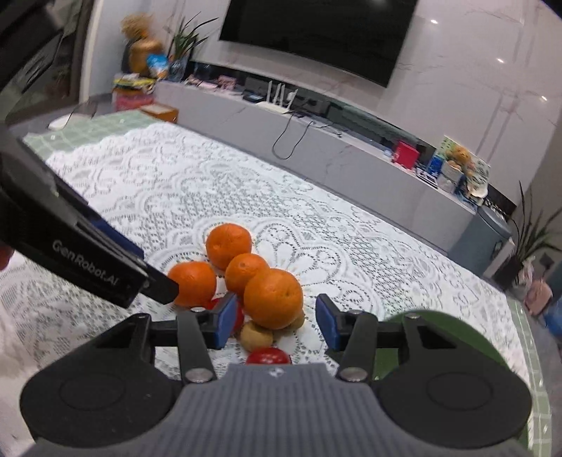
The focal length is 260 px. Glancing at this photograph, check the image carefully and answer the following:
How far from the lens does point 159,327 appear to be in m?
0.09

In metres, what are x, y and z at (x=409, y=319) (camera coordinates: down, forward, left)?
(0.031, 0.086, -0.050)

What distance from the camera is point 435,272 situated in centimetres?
38.2

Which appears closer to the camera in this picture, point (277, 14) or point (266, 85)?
point (277, 14)

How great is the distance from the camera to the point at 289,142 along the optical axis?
58.60 inches

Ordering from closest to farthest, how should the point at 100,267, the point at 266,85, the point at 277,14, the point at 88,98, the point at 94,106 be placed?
1. the point at 100,267
2. the point at 94,106
3. the point at 277,14
4. the point at 266,85
5. the point at 88,98

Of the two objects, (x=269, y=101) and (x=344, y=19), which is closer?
(x=344, y=19)

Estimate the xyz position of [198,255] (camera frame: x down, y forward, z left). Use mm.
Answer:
(19, 271, 83)

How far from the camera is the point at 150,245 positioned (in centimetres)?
25.9

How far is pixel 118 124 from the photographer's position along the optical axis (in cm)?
50.1

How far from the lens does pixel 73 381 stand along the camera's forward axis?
42mm

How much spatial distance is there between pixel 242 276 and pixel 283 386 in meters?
0.17

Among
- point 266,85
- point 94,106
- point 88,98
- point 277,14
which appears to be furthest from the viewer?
point 88,98

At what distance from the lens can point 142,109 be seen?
5.171ft

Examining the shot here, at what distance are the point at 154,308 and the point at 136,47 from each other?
7.691 ft

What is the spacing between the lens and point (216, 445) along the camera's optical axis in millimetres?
34

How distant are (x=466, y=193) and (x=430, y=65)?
2.679 feet

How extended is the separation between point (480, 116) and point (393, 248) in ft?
4.91

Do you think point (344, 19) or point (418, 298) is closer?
point (418, 298)

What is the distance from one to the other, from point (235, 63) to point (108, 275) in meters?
1.99

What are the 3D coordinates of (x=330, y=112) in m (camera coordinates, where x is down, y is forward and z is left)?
(-0.826, 1.593, -0.357)

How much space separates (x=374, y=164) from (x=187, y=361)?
1.48m

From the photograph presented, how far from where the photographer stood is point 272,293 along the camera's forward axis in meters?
0.19
